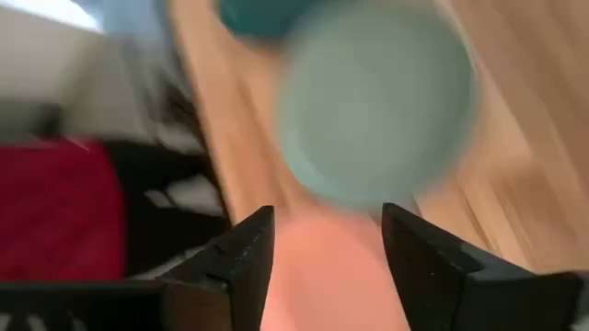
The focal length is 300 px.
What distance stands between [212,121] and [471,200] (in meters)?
0.313

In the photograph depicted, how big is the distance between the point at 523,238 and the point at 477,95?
0.352 feet

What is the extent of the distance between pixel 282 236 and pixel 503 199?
21.5cm

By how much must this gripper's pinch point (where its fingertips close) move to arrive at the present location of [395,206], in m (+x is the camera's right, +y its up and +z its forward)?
(0.022, 0.004, -0.006)

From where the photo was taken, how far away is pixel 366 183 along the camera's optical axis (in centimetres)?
27.1

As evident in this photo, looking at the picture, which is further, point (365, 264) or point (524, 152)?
point (365, 264)

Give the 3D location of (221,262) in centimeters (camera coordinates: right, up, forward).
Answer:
(-1.7, -2.1, 6.4)

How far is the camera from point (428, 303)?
0.241ft

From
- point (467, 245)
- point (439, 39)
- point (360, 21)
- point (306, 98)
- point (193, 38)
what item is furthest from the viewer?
point (193, 38)

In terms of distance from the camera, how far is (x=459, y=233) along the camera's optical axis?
0.231m

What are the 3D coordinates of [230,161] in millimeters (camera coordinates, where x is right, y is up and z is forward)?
(-88, 6, 380)

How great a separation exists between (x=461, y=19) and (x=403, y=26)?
43mm

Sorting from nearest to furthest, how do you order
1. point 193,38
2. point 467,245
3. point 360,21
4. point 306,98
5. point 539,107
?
point 467,245 → point 539,107 → point 360,21 → point 306,98 → point 193,38

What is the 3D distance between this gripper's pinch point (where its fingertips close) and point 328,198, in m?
0.187

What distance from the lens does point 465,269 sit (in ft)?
0.201

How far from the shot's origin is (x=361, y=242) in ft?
0.921

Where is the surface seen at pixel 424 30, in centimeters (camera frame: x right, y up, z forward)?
(10.0, 10.8, 23.7)

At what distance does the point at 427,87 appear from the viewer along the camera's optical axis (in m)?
0.238

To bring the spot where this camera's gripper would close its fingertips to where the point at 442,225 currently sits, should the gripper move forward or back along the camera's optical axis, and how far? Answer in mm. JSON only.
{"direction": "forward", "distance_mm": 129}

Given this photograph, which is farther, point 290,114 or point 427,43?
point 290,114

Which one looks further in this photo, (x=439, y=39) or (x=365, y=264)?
(x=365, y=264)

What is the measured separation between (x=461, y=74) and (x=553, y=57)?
0.053m

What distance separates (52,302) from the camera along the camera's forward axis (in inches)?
1.39

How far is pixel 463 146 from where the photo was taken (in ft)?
0.739

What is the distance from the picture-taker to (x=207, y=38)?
396 mm

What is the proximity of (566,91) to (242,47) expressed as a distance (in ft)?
1.015

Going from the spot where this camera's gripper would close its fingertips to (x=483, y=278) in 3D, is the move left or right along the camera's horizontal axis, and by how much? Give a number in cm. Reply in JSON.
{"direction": "right", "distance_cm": 2.5}
